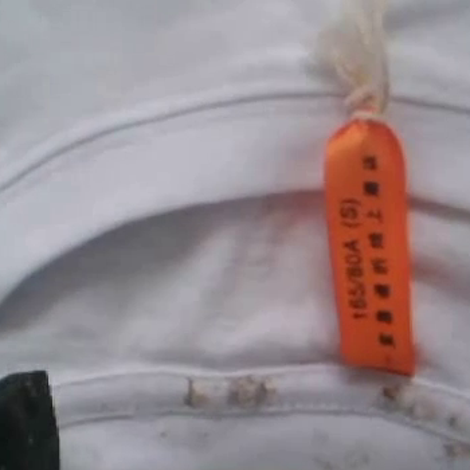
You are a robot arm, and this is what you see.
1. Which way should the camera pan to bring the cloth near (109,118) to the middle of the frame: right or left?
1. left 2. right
1
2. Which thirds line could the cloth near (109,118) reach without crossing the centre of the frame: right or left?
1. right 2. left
2
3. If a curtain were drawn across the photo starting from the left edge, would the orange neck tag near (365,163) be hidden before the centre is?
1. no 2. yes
1
